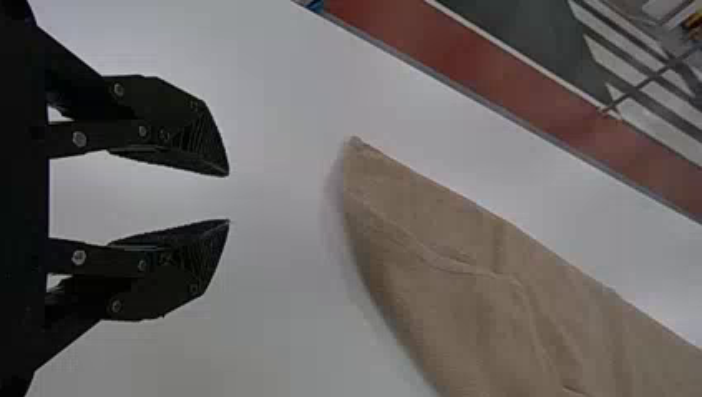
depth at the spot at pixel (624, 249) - 52.5 centimetres
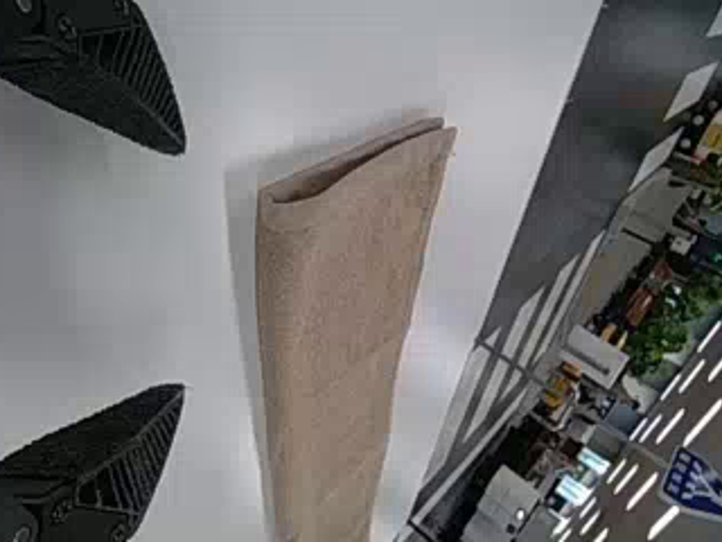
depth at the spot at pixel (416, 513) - 563.3 centimetres
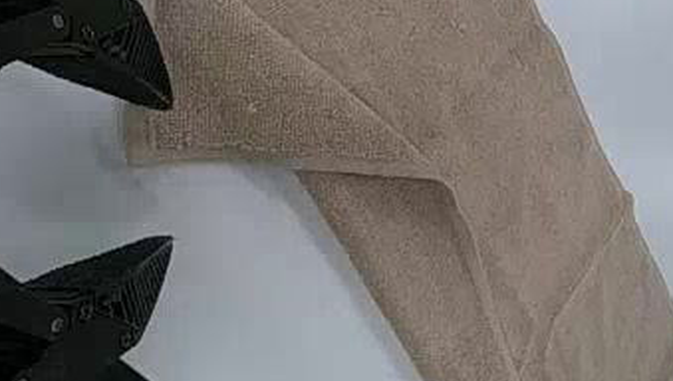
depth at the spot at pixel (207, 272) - 21.9 centimetres
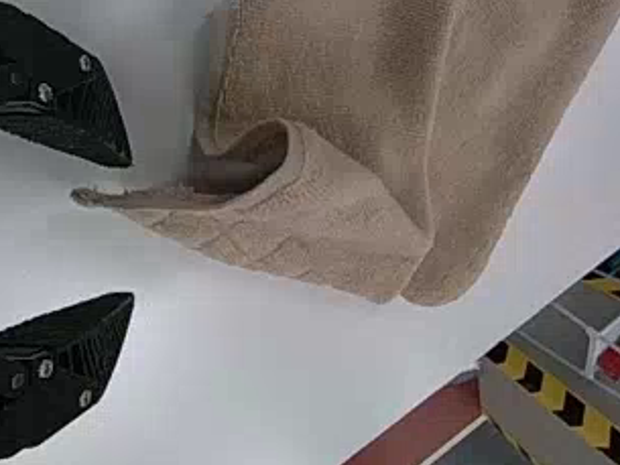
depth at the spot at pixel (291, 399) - 36.0 centimetres
